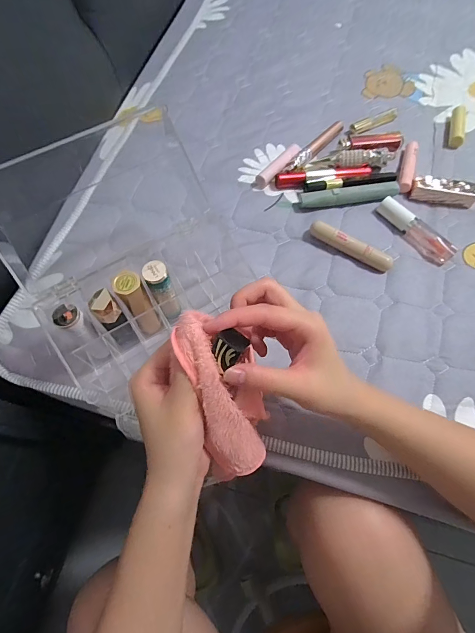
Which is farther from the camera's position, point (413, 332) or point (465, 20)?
point (465, 20)

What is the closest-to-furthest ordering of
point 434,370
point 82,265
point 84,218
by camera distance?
point 434,370, point 82,265, point 84,218

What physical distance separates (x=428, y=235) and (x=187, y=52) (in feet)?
1.633

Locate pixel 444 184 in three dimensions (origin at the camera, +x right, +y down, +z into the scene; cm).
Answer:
(26.1, -16.5, 42.5)

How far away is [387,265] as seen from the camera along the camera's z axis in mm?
385

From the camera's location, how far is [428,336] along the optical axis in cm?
35.7

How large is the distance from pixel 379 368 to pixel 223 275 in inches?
7.80

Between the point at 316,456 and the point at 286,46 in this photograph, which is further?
the point at 286,46

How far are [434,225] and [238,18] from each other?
0.520 m

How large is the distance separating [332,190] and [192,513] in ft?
1.261

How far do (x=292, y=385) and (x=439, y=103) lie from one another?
21.90 inches

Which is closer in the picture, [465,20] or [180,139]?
[180,139]

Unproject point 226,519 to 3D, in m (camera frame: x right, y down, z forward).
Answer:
(-0.024, 0.447, 0.697)

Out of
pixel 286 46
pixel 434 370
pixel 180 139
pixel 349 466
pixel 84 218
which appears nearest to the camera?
pixel 349 466

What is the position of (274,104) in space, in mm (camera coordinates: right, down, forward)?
(56, -321, 515)

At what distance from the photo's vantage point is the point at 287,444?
0.314m

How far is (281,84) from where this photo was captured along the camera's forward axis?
1.757 feet

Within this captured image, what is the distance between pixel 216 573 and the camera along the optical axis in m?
0.648

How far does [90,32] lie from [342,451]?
613mm

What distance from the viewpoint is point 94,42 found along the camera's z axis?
1.535 ft

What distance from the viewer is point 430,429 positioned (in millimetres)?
263

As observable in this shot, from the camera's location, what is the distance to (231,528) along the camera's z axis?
691 millimetres

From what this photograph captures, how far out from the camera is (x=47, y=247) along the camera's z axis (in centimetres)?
40.5
